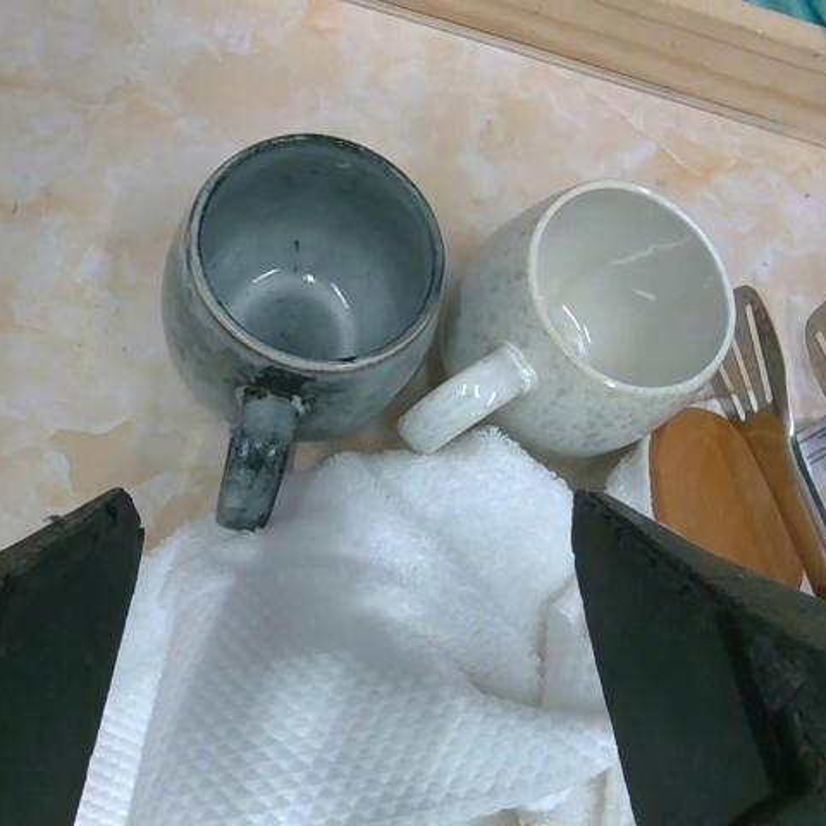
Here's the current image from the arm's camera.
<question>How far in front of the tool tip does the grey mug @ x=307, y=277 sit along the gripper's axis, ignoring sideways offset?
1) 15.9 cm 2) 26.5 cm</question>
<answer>1) 15.9 cm</answer>
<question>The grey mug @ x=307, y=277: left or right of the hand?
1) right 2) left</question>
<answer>2) left</answer>
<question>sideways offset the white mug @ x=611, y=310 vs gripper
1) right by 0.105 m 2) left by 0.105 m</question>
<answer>1) right by 0.105 m</answer>
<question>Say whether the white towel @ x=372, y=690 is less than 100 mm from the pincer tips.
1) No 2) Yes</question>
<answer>2) Yes</answer>
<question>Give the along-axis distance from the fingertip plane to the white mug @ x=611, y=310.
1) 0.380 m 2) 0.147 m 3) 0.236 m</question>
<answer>2) 0.147 m</answer>
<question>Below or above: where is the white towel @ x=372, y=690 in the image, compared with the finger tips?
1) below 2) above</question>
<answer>1) below</answer>
